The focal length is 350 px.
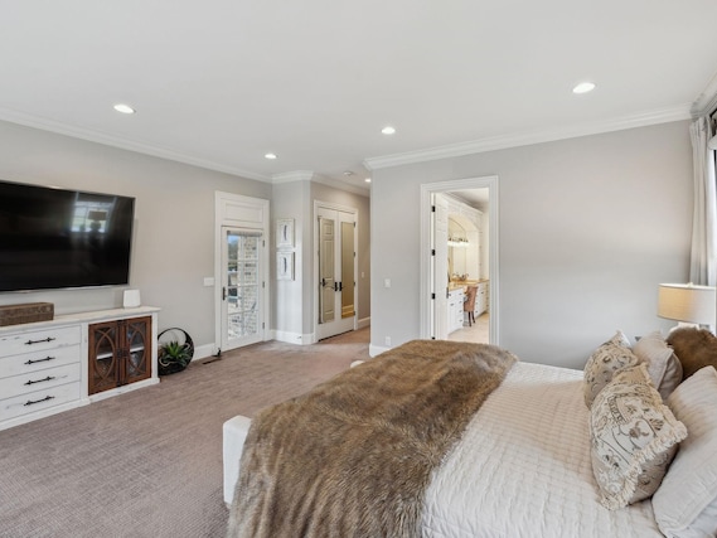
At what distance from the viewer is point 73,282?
3.65 m

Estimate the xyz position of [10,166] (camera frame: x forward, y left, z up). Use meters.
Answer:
(3.34, 3.29, 0.97)

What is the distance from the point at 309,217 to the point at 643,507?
5.19 m

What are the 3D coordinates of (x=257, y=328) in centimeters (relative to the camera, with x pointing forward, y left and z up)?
(584, 168, -99)

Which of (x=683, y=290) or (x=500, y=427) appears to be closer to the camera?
(x=500, y=427)

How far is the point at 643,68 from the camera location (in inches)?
98.8

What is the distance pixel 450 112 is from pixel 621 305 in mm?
2545

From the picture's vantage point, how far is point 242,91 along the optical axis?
113 inches

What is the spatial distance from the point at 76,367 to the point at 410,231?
389cm

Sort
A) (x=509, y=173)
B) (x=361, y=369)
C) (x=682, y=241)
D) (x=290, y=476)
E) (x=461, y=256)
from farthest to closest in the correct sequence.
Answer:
1. (x=461, y=256)
2. (x=509, y=173)
3. (x=682, y=241)
4. (x=361, y=369)
5. (x=290, y=476)

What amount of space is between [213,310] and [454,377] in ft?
13.4

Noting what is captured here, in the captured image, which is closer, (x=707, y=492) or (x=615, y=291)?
(x=707, y=492)

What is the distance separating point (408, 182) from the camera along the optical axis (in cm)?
461

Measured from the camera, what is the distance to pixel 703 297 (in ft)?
7.64

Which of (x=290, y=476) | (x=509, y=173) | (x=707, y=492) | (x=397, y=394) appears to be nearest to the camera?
(x=707, y=492)

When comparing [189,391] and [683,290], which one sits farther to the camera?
[189,391]

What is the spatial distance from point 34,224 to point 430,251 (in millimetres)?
4153

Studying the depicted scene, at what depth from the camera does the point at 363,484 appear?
1.26 meters

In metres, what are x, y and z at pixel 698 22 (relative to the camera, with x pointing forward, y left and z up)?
(2.02, -1.99, 1.44)

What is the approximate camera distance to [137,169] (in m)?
4.27

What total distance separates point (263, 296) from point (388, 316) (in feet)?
7.54

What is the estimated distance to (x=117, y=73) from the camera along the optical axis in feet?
8.57

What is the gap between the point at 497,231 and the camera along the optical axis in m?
4.02
